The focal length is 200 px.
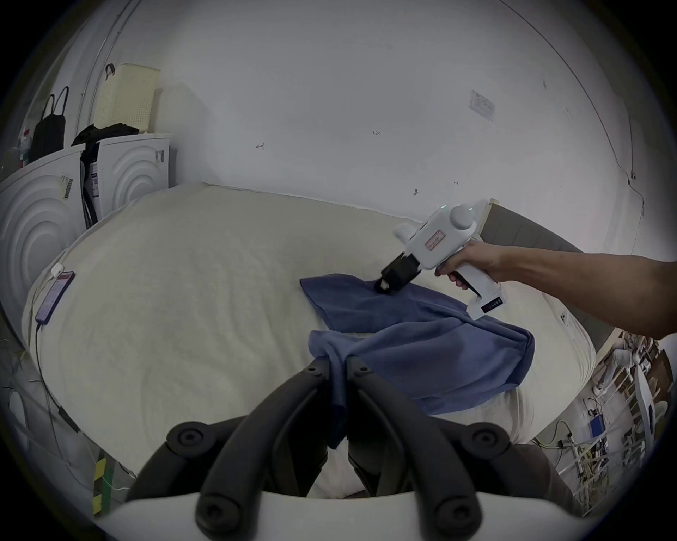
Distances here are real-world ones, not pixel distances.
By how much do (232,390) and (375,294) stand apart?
28.1cm

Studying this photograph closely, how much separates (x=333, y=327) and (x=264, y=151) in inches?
44.24

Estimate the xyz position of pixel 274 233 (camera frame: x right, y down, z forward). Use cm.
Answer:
(-17.9, -10.6, 53.2)

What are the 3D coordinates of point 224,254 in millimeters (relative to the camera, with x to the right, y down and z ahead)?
(-251, -36, 392)

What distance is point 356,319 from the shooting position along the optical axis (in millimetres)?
304

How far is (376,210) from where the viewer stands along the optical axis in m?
1.204

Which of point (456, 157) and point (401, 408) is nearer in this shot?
point (401, 408)

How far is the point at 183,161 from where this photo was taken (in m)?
0.932

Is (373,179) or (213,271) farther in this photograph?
(373,179)

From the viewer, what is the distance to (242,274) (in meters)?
0.353

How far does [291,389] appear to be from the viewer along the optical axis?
2.89 inches

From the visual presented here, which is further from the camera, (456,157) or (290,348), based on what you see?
(456,157)

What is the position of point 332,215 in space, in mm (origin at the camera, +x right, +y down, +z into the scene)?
(-25, -234, 811)

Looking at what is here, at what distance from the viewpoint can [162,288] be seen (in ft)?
0.876

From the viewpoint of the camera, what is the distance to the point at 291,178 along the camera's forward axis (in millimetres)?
1080

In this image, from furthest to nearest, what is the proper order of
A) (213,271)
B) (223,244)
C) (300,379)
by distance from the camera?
(223,244) → (213,271) → (300,379)

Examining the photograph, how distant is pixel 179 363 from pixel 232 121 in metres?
1.284

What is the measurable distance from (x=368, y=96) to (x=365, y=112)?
10.6cm

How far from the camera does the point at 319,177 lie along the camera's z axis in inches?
42.83

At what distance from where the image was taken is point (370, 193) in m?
1.151

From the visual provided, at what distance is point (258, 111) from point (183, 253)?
1.010 meters

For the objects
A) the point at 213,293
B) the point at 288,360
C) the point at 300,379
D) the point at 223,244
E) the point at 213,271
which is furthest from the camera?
the point at 223,244

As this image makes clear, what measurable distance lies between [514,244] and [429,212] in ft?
1.972
